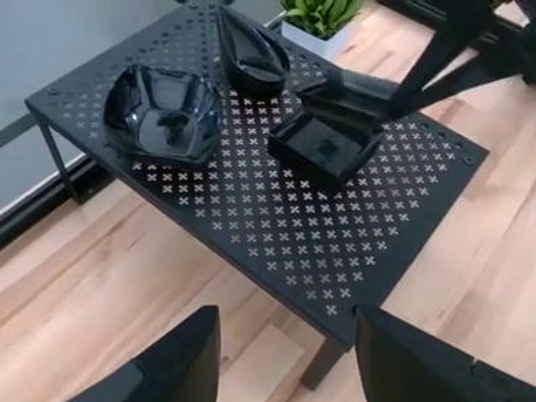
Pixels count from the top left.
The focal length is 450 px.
Would you say the nearby teardrop plate @ (252, 51) or the perforated black box @ (262, 206) is closer to the gripper's fingertips? -> the perforated black box
Would a 30 centimetres forward shift leave the gripper's fingertips beyond the square mini plate @ (325, 140)? Return a boolean. -> true
If the nearby teardrop plate @ (252, 51) stays put, which way does the glossy black mini shaped plates @ (162, 113) go to reach it, right or left? -> right
Which horizontal way, in image terms, does the square mini plate @ (325, 140) need to be moved to align with the gripper? -> left
With the perforated black box @ (262, 206) as the reference, is the glossy black mini shaped plates @ (162, 113) down or up on screen? -> up
Moving the perforated black box @ (262, 206) toward the square mini plate @ (325, 140): up or down, as seen in the picture? -> up
